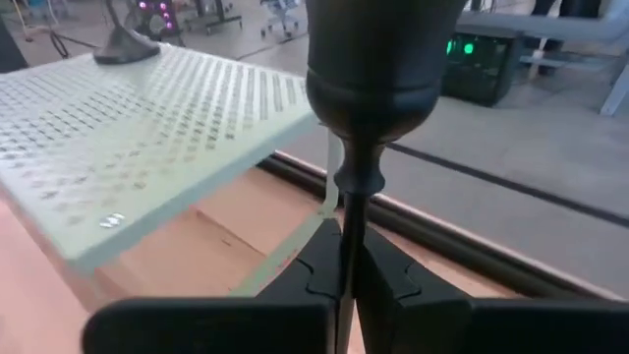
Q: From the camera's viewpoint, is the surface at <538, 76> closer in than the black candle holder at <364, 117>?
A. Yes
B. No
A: B
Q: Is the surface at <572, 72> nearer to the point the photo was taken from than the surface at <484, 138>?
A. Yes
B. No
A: B
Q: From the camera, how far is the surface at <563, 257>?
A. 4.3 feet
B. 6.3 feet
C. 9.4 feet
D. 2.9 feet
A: A
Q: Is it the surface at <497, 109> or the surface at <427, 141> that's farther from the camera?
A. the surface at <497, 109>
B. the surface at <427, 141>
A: A
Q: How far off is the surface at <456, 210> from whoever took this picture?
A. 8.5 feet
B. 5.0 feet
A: B
